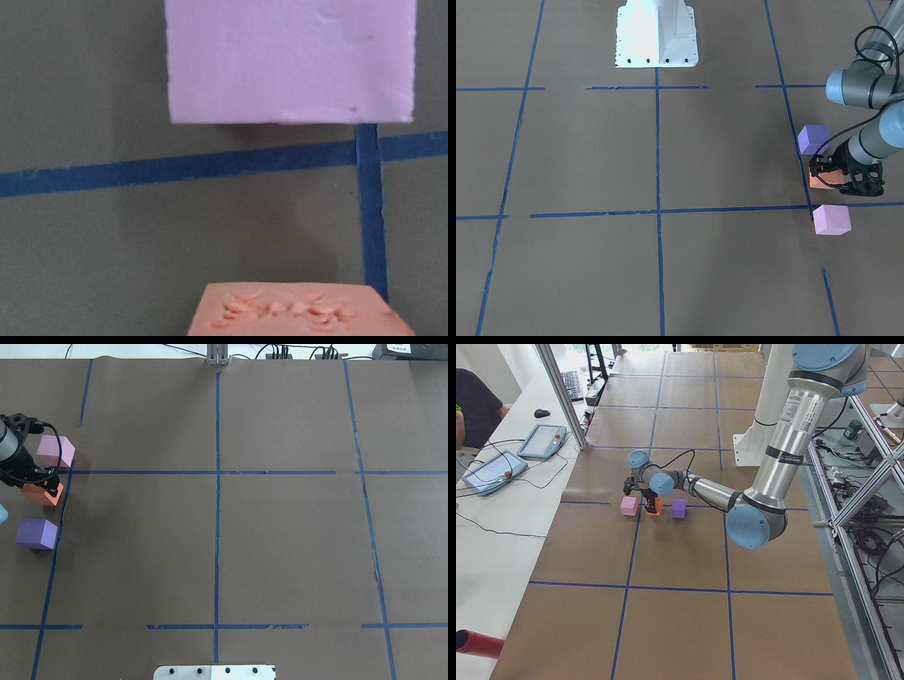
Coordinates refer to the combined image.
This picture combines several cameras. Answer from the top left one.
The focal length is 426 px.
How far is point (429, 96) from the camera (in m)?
0.17
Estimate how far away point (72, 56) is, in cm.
16.2
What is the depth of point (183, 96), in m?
0.11
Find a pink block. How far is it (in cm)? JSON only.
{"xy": [290, 29], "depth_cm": 10.5}
